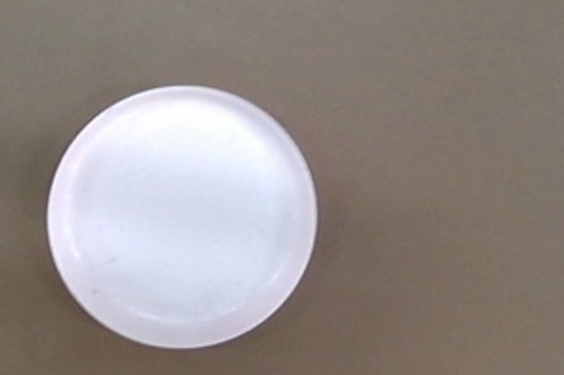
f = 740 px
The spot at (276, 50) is 0.0 inches above the tabletop.
